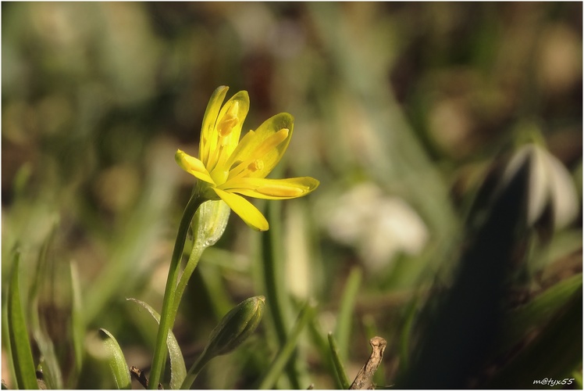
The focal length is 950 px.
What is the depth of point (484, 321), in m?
0.173
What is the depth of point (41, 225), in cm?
27.0
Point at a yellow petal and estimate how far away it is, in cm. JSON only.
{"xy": [272, 187], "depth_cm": 14.4}
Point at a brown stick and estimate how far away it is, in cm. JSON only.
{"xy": [370, 365], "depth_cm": 16.0}
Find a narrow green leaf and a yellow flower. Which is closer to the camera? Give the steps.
Narrow green leaf: pixel (76, 320), depth ≈ 19.0 cm
Yellow flower: pixel (242, 158), depth ≈ 14.9 cm
Comparison: 14.9 < 19.0
Answer: yellow flower
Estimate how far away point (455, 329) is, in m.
0.172
